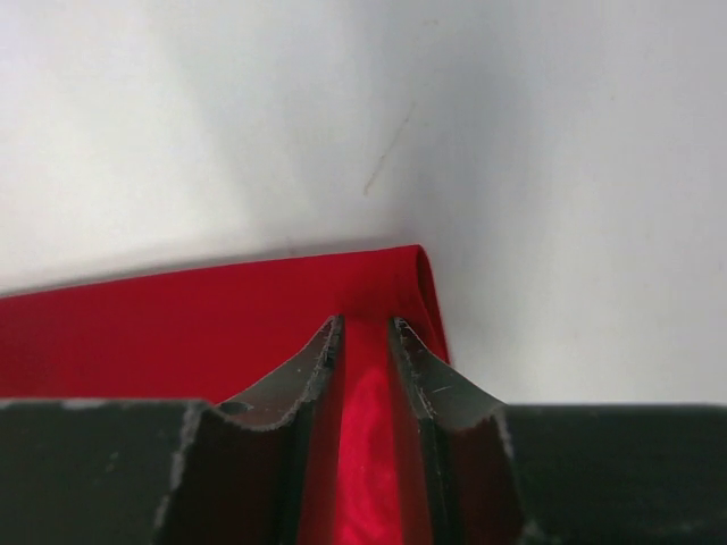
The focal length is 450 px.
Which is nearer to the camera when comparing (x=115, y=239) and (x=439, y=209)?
(x=439, y=209)

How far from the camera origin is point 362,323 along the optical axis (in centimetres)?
16.6

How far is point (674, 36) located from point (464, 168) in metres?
0.063

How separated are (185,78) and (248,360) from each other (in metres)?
0.113

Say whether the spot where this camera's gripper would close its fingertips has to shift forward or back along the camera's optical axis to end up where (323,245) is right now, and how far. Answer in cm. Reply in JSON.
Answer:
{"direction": "forward", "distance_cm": 2.3}

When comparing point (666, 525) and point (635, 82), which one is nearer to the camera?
point (666, 525)

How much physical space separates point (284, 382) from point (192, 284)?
0.110 metres

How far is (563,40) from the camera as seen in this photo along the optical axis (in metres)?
0.122

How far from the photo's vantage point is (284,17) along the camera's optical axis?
146 mm

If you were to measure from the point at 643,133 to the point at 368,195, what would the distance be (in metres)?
0.086

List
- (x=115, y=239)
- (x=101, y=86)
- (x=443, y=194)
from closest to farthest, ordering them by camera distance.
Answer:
(x=443, y=194) < (x=101, y=86) < (x=115, y=239)

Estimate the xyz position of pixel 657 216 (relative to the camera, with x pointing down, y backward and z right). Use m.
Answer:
(-0.016, -0.129, 0.083)

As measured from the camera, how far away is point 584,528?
2.9 cm

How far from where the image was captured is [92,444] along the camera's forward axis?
1.27 inches

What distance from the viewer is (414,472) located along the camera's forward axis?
2.58 inches

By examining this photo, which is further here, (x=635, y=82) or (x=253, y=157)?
(x=253, y=157)

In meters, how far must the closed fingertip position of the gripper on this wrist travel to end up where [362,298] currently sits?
0.014

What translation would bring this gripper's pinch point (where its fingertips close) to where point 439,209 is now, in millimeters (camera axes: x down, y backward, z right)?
(-38, -3, 24)

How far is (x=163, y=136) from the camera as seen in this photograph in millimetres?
180

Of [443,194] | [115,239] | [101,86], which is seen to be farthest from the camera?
[115,239]

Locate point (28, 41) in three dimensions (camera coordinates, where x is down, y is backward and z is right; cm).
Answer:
(-9.7, -18.7, -14.6)

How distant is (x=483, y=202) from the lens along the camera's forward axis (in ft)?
0.479

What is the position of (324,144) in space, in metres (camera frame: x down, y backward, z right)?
(-0.044, -0.157, -0.017)

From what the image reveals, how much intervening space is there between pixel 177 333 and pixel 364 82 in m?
0.129

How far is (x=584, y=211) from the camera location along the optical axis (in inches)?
5.34

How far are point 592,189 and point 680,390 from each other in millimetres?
73

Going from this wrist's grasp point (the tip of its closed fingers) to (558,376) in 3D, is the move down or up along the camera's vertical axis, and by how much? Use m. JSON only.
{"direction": "down", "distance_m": 0.021}
